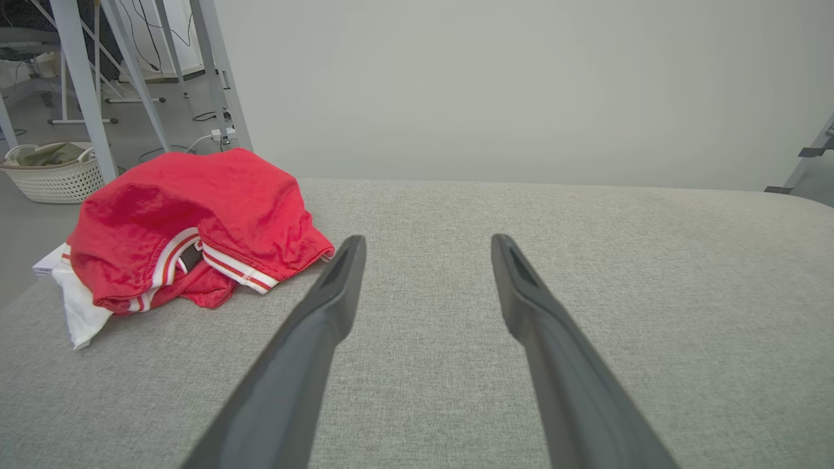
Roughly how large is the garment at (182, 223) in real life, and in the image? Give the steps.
Physical span ≈ 13.1 cm
Edges: (149, 161), (225, 300)
Apparent span = √((225 − 149)² + (300 − 161)²) = 158 px
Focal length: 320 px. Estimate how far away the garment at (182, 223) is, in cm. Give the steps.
Distance from the camera = focal length × physical span / apparent span = 320 × 13.1 / 158 = 26.5 cm
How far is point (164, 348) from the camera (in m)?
0.222
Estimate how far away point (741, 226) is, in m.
0.372
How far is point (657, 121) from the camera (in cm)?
58.6
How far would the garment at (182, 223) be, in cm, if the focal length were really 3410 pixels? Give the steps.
Distance from the camera = focal length × physical span / apparent span = 3410 × 13.1 / 158 = 282.7 cm
